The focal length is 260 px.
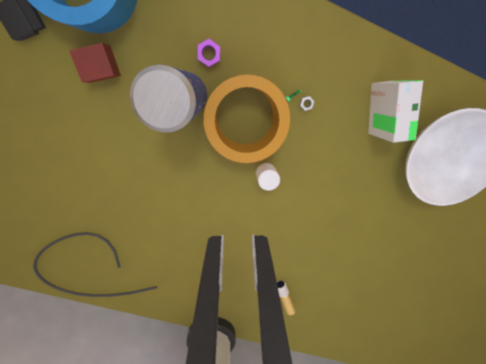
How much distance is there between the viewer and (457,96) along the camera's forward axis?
35.3cm

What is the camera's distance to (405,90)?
0.29m

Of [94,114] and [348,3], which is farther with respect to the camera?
[348,3]

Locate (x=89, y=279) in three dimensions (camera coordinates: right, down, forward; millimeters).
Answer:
(-254, 160, 428)

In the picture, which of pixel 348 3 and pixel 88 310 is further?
pixel 348 3

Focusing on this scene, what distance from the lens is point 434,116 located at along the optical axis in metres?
0.36

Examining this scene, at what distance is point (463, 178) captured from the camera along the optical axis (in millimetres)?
382

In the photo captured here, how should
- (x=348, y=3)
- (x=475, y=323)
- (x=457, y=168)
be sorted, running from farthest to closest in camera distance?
(x=348, y=3), (x=475, y=323), (x=457, y=168)

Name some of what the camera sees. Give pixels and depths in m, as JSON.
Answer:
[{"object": "can", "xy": [167, 97], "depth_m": 0.209}, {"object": "block", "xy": [95, 63], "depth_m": 0.296}, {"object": "box", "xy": [394, 109], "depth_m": 0.298}, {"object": "nut", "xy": [200, 53], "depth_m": 0.306}, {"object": "bolt", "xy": [293, 96], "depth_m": 0.338}, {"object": "cylinder", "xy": [268, 177], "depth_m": 0.345}]

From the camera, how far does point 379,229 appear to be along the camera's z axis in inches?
16.68

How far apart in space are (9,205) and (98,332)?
31.5 cm

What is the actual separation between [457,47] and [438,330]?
131.4 cm

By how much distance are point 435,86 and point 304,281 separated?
0.35m

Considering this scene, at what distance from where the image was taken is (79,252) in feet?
1.34

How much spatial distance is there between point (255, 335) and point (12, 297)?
0.50 metres

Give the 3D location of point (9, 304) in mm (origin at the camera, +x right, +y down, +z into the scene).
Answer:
(-462, 244, 512)

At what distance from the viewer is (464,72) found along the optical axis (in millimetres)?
343

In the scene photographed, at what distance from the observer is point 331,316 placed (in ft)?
1.60
